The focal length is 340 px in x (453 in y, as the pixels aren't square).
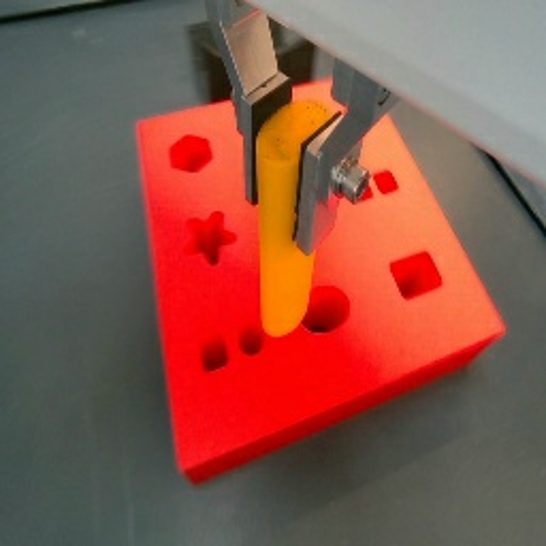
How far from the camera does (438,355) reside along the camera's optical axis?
22.3cm

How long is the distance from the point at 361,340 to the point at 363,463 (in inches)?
2.81

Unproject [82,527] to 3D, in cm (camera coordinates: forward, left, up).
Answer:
(21.5, 12.0, -12.4)

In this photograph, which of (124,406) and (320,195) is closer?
(320,195)

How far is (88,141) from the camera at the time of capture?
1.173ft

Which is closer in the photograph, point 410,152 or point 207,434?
point 207,434

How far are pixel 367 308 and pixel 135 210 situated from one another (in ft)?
0.742

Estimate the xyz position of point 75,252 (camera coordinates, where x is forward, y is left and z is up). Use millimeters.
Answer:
(300, 173, 15)

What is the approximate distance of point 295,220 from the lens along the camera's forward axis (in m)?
0.138

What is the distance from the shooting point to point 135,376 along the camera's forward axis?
257mm

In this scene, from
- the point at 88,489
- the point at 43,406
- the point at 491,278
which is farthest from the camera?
the point at 491,278

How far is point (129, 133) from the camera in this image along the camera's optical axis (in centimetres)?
36.5

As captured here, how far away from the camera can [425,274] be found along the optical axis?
261 millimetres

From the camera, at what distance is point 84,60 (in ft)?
1.362

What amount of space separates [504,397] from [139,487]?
11.08 inches

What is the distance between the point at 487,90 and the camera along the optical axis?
0.188 feet

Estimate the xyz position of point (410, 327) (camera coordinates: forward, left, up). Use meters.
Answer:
(0.230, -0.099, -0.027)

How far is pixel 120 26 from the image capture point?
0.447 metres

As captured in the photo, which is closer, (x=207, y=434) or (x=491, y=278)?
(x=207, y=434)

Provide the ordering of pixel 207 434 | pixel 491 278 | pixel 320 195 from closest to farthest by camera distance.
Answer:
pixel 320 195, pixel 207 434, pixel 491 278

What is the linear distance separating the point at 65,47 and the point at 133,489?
418 millimetres

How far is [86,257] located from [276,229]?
0.229 m

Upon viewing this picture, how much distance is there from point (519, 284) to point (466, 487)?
15.9 cm
